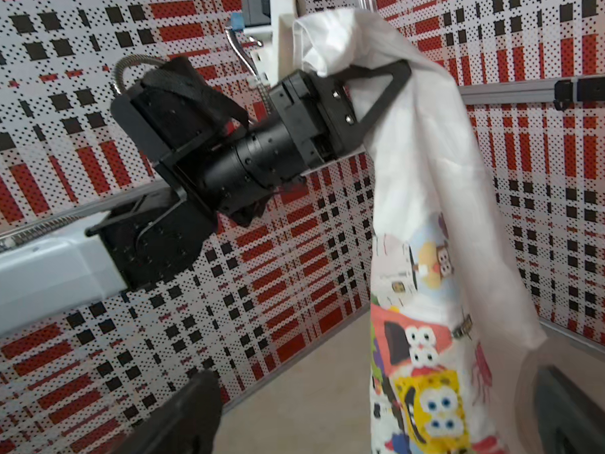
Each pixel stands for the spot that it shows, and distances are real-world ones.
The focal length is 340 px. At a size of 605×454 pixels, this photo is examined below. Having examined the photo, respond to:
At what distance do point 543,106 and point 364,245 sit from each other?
0.543 meters

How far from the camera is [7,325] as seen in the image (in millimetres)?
322

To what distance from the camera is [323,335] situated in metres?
0.914

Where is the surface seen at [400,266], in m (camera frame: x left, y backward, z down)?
(-0.073, -0.244, 0.027)

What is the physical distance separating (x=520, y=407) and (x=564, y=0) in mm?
498

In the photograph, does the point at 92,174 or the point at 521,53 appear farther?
the point at 92,174

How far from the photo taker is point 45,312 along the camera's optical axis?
1.062ft

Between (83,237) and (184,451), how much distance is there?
10.10 inches

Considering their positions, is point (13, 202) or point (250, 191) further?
point (13, 202)

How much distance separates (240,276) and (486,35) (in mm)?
656

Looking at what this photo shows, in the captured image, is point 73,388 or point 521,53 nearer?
point 521,53

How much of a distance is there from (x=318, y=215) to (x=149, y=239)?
1.792ft

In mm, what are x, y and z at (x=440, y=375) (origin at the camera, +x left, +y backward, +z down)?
(-94, -223, 94)

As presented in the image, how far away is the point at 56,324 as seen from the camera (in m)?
0.672

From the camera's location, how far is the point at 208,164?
318 millimetres

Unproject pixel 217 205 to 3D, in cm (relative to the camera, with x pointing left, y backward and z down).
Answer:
(7.1, -32.8, -1.9)

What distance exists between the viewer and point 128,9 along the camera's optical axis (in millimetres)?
596

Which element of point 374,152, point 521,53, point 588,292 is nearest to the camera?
point 374,152

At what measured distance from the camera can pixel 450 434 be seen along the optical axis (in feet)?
0.724

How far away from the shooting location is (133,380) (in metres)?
0.746

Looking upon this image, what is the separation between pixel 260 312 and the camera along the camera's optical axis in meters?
0.824

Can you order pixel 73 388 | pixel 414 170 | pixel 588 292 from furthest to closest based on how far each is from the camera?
pixel 73 388 > pixel 588 292 > pixel 414 170

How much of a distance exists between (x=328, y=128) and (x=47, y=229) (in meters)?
0.533
